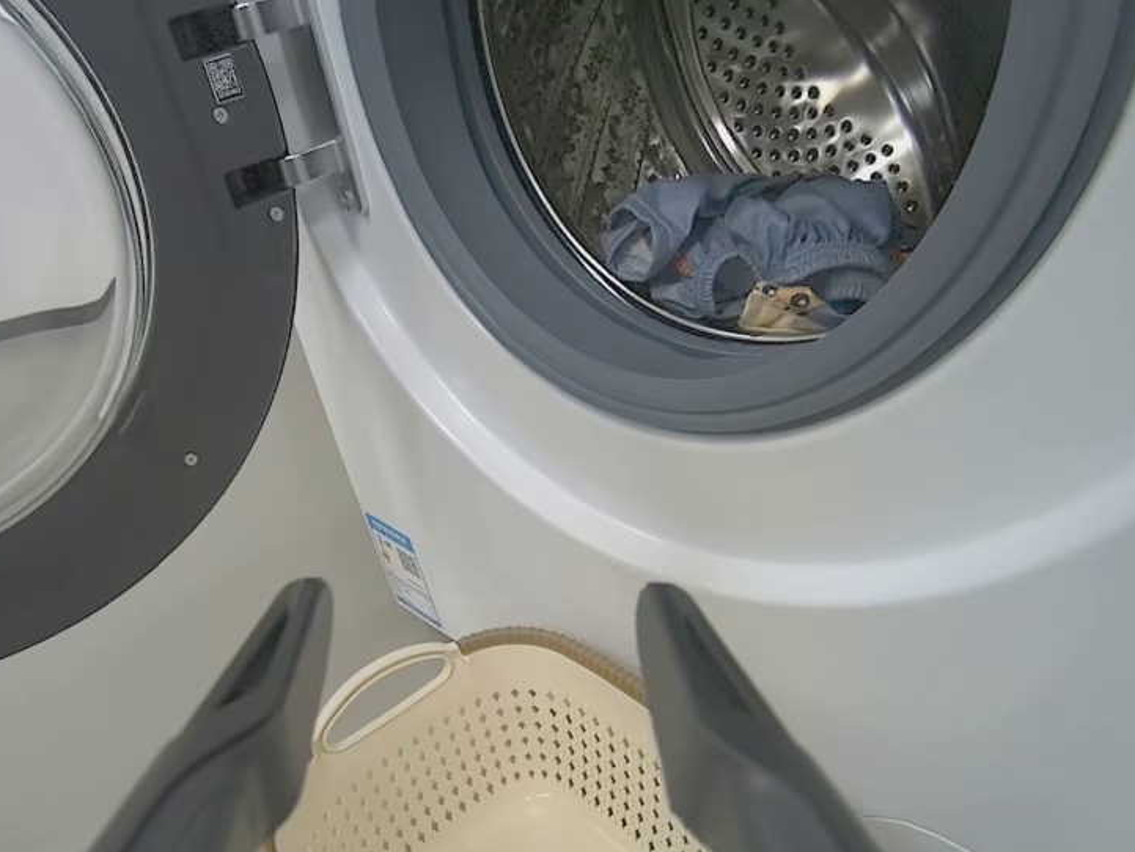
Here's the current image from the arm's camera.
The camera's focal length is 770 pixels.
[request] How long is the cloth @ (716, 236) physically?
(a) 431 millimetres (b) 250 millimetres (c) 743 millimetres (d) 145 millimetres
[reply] d
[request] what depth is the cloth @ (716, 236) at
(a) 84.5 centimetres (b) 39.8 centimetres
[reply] b
